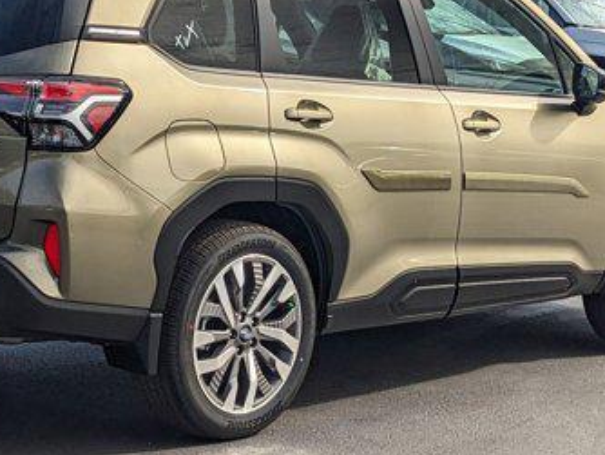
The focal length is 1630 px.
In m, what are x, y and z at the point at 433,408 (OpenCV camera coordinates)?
(0.51, 0.70, 6.37)

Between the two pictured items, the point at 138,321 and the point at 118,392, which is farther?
the point at 118,392

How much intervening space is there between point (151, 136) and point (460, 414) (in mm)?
1835

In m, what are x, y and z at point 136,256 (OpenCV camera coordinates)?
(-0.53, 0.09, 5.22)

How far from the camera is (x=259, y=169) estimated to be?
18.2ft

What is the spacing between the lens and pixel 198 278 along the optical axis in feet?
17.7

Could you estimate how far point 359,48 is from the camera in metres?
6.09

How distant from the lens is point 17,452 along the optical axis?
17.8ft

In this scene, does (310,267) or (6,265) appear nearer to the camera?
(6,265)

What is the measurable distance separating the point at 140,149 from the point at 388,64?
134cm

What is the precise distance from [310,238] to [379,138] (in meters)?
0.45

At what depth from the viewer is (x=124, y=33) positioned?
5226 millimetres

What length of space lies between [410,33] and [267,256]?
1.19m

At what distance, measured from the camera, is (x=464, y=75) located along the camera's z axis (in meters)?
6.46

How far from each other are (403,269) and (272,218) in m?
0.61

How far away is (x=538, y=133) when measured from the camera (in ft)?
21.8

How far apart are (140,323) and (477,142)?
1760 mm

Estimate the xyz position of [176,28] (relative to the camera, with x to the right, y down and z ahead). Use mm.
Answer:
(-422, -669, 5442)

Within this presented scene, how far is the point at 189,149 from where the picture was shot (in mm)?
5347

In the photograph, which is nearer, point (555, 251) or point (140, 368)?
point (140, 368)

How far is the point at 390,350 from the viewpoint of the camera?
7.33 metres
